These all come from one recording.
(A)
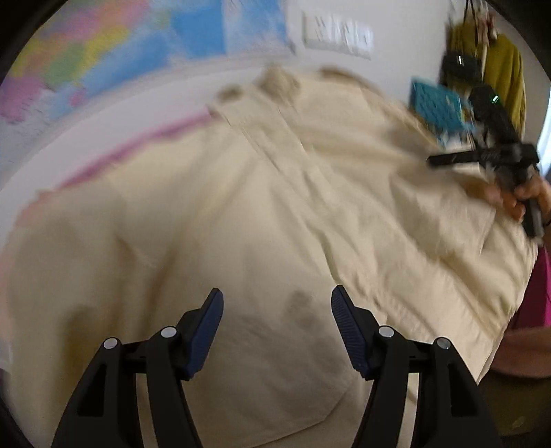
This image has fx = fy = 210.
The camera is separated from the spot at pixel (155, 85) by 25.1 cm.
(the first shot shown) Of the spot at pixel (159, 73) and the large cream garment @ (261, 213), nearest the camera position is the large cream garment @ (261, 213).
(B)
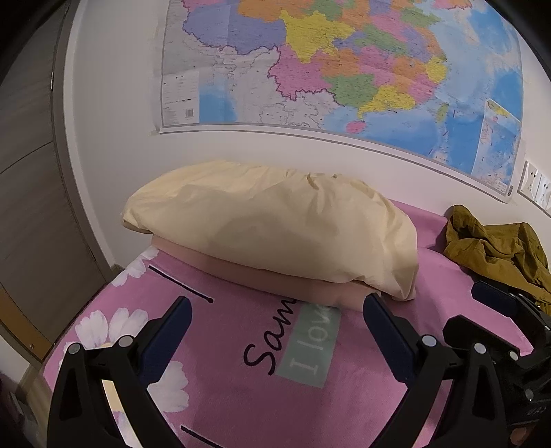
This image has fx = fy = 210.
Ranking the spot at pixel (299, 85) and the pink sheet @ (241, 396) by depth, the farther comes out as the spot at pixel (299, 85).
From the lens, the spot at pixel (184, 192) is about 30.3 cm away.
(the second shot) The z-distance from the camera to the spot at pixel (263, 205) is 25.3 cm.
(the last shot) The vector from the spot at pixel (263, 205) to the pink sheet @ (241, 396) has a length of 20.6 cm.
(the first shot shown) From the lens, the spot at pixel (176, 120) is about 31.9 cm away.
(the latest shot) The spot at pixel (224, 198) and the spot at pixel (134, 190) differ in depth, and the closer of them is the spot at pixel (224, 198).
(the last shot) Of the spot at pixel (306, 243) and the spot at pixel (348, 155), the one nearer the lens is the spot at pixel (306, 243).
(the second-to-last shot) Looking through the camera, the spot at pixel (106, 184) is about 19.4 cm away.
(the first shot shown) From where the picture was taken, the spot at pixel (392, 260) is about 16.3 cm away.
